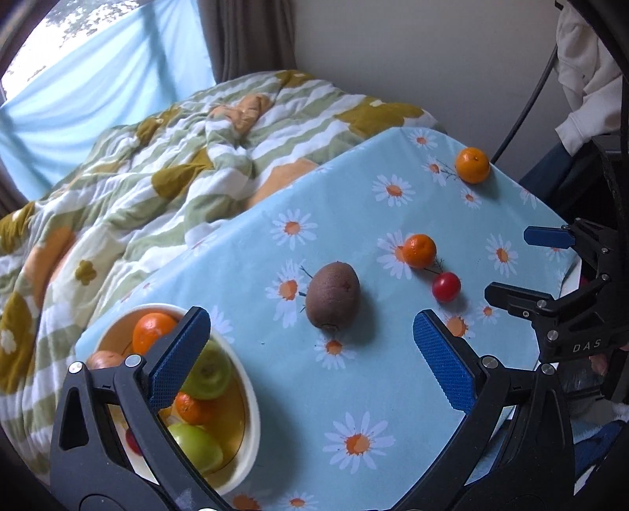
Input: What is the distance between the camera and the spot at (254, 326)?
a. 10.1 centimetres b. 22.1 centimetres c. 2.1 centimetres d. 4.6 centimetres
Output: b
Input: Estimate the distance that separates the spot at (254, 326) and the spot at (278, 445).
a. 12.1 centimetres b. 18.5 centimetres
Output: a
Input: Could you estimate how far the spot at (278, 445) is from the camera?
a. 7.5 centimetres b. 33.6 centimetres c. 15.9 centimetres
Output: c
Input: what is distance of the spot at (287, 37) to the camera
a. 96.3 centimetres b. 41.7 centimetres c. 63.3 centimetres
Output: a
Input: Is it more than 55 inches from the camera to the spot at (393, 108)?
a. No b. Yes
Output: a
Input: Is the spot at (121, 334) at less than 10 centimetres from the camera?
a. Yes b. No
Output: b
